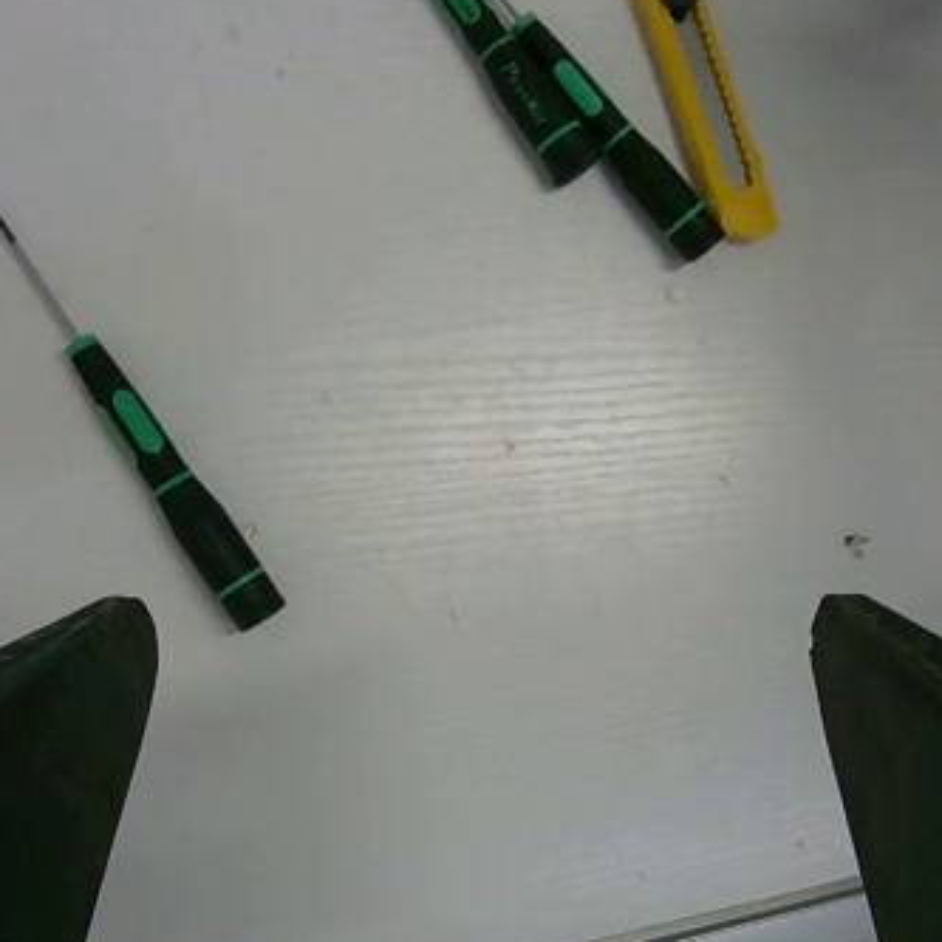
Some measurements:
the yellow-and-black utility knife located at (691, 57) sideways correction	Right by 2.5 inches.
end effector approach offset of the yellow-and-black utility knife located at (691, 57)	10.8 inches.
